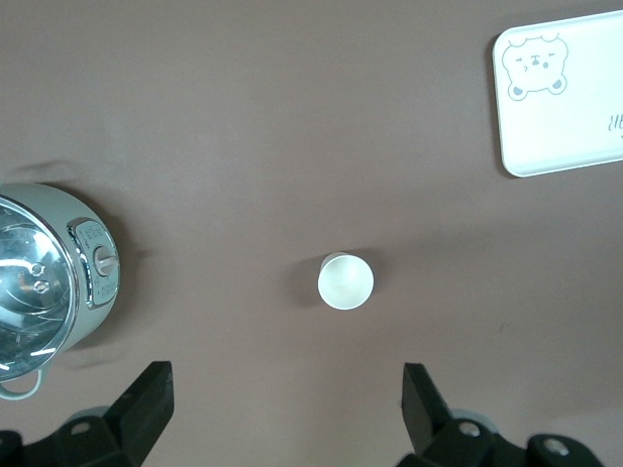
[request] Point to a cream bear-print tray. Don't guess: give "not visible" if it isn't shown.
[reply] 593,156
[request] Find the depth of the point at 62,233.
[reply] Looks like 47.5 centimetres.
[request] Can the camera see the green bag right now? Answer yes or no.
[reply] No
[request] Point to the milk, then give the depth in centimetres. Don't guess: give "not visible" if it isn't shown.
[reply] not visible
